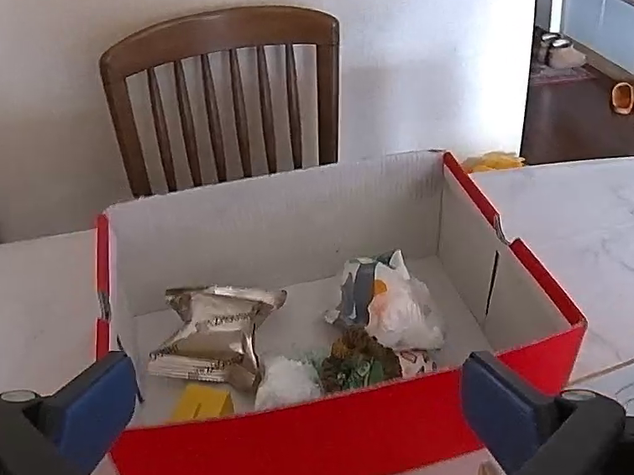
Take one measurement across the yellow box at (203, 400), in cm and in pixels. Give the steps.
Actual size ≈ 3.7 cm
Edge pixels: (177, 403), (231, 397)
Apparent size = sqrt((231 - 177)^2 + (403 - 397)^2) = 54 px
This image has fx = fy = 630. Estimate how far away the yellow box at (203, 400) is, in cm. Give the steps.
Distance = focal length * actual size / apparent size = 630 * 3.7 / 54 = 43.2 cm
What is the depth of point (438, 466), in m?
0.39
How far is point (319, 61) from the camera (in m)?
1.19
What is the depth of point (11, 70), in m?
1.14
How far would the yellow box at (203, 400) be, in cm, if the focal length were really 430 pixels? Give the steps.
Distance = focal length * actual size / apparent size = 430 * 3.7 / 54 = 29.5 cm
